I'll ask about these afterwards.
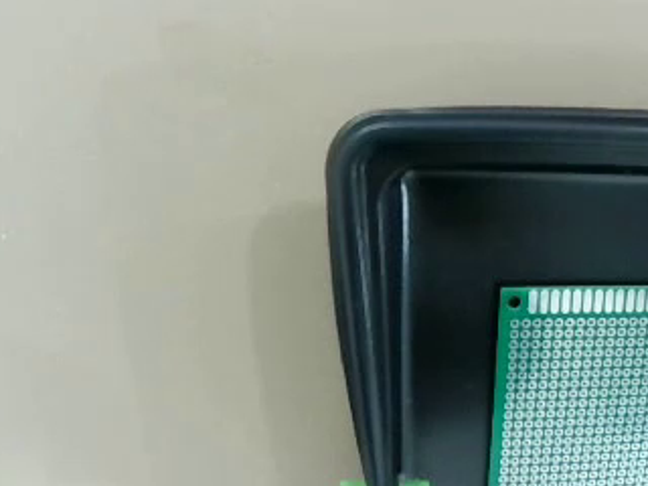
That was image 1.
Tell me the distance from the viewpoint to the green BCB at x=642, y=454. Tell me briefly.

Roughly 150 millimetres from the viewpoint.

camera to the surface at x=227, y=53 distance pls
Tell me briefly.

Around 145 millimetres.

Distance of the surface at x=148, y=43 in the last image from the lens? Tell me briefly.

It's roughly 146 millimetres from the lens.

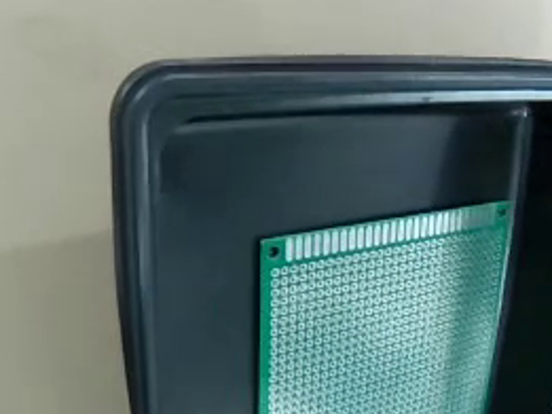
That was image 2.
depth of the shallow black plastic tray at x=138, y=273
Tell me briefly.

Maybe 115 millimetres.

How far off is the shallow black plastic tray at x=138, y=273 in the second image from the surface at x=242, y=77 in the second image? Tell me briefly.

Looks like 34 millimetres.

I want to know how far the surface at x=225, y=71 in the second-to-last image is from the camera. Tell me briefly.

The depth is 147 millimetres.

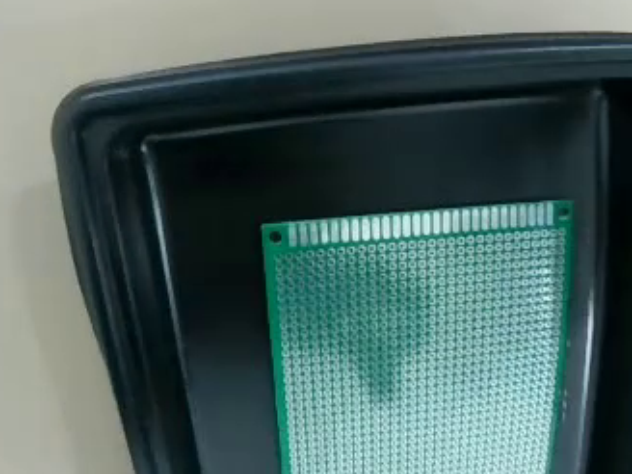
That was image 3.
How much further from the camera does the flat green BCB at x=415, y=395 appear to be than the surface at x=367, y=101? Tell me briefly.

That's about 29 millimetres.

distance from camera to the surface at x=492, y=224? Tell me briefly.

It's about 171 millimetres away.

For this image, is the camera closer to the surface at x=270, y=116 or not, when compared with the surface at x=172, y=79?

No.

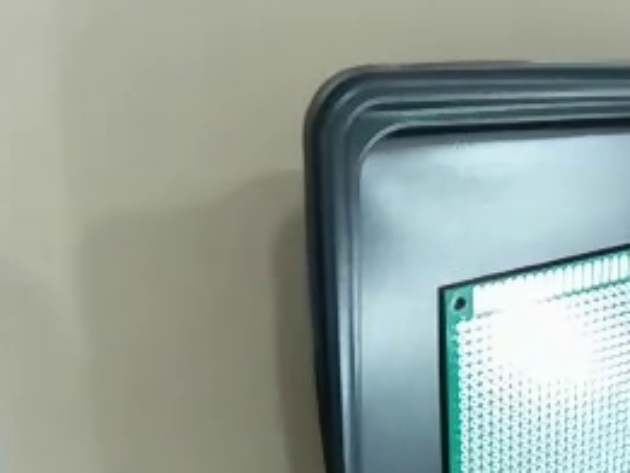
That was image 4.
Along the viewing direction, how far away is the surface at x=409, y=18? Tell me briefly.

That's 161 millimetres.

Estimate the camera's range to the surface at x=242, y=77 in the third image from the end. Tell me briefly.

116 millimetres, roughly.

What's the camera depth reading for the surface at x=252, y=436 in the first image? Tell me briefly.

About 167 millimetres.

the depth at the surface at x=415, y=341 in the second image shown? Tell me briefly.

Close to 187 millimetres.

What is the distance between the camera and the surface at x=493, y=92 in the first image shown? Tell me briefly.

Approximately 145 millimetres.

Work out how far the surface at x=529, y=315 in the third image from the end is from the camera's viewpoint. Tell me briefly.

About 193 millimetres.

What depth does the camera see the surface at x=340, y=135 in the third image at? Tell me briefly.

The surface at x=340, y=135 in the third image sits about 160 millimetres away.

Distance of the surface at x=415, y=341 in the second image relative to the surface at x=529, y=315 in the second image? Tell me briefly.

Looks like 33 millimetres.

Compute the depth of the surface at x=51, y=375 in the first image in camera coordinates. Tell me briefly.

The surface at x=51, y=375 in the first image sits about 166 millimetres away.

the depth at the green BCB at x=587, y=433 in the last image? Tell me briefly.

About 171 millimetres.

